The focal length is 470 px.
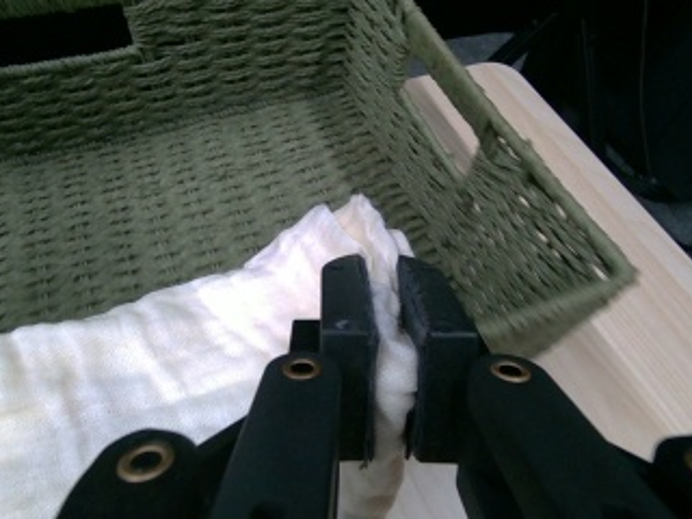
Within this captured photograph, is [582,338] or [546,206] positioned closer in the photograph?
[546,206]

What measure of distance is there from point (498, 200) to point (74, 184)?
0.898ft

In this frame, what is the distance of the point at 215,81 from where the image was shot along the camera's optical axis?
12.90 inches

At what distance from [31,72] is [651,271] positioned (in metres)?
0.41

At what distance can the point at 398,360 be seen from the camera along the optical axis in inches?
3.27

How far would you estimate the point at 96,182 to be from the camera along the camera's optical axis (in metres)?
0.32

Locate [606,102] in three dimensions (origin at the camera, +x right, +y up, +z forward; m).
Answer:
(0.634, 0.382, 1.159)

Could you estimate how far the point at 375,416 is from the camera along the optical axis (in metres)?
0.08

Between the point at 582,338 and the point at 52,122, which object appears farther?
the point at 52,122

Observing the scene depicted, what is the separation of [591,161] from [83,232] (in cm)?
36.5

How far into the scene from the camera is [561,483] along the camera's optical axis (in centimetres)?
4.9

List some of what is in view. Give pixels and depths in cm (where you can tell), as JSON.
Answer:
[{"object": "cut-out handle", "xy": [52, 33], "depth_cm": 28.0}, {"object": "cloth", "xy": [132, 379]}]

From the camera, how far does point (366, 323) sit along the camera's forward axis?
78 mm

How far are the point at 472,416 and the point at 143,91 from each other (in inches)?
12.52

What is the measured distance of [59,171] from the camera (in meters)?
0.32

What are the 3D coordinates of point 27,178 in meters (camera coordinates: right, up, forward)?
(-0.219, 0.056, 0.314)

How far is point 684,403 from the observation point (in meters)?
0.27

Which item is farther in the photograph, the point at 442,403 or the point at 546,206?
the point at 546,206
